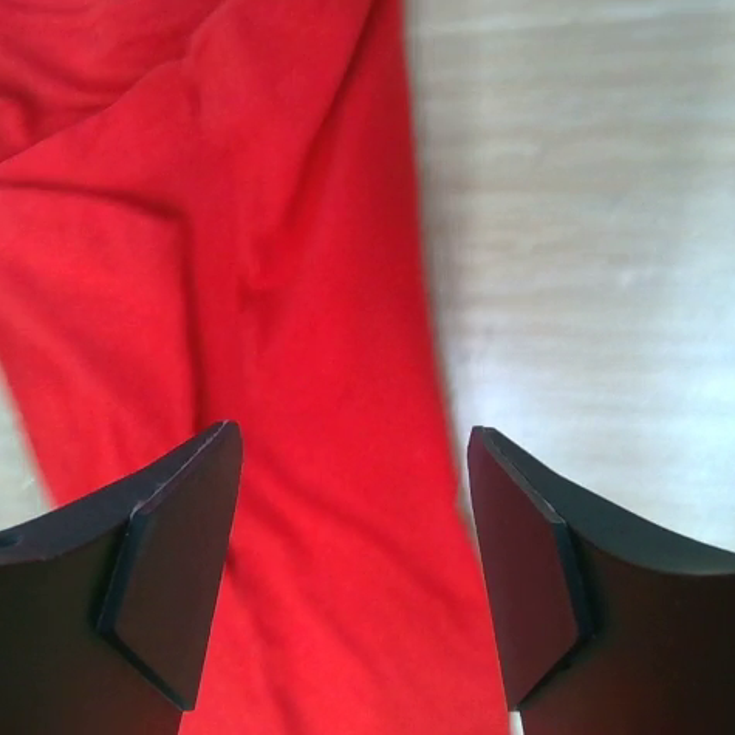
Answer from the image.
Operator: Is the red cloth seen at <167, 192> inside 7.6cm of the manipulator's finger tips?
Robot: no
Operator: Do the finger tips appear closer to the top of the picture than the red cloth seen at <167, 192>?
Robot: no
